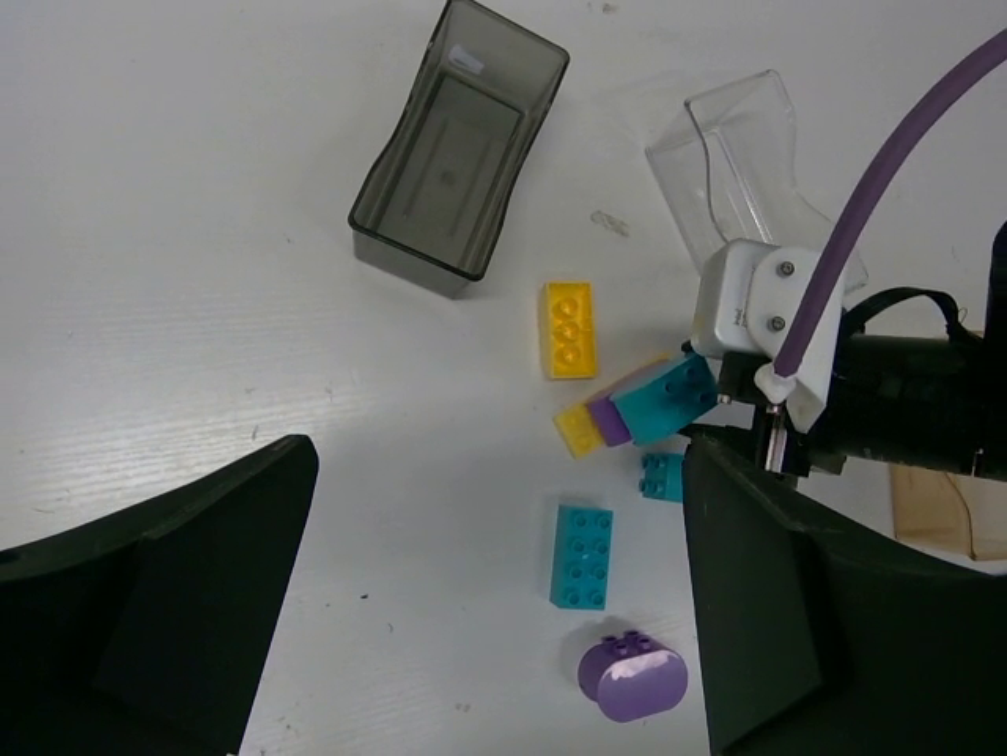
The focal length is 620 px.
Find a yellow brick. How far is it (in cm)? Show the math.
Location: (564, 318)
Edge pixels: (563, 283), (571, 379)
Apparent size = √((571 − 563)² + (379 − 283)²) = 96 px
True size ≈ 6.3 cm
Distance from the camera = focal length × true size ÷ apparent size = 620 × 6.3 ÷ 96 = 40.7 cm
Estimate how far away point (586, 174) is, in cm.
44.2
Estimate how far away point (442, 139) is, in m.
0.415
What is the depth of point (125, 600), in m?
0.077
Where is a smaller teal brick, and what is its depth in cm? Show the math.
Location: (582, 547)
Edge pixels: (577, 609), (586, 509)
Apparent size = √((586 − 577)² + (609 − 509)²) = 100 px
True size ≈ 6.2 cm
Distance from the camera = focal length × true size ÷ apparent size = 620 × 6.2 ÷ 100 = 38.4 cm
